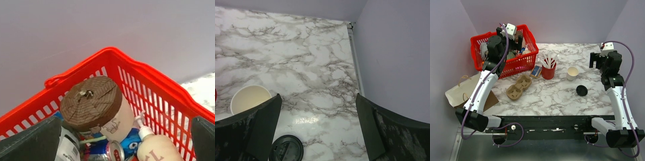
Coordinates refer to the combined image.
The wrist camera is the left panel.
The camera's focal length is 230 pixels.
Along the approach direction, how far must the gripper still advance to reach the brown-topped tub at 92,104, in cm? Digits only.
16.5
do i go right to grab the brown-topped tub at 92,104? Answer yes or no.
no
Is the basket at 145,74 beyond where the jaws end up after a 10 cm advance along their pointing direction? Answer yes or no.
yes
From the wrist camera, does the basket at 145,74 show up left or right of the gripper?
right
